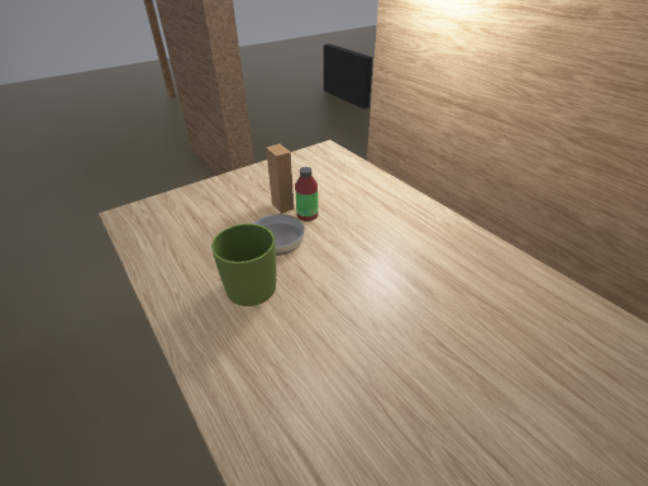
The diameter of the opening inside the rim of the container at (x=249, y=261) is 10.9 cm.
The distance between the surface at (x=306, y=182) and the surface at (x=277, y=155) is 9.3 cm.
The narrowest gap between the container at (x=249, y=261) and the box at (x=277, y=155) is 20.8 cm.
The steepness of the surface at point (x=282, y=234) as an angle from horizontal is 0°.
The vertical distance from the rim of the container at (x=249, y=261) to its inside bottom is 11.3 cm.
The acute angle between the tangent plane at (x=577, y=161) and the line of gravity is 0°.
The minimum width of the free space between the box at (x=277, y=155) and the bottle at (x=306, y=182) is 1.6 cm.
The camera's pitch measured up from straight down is 50°.
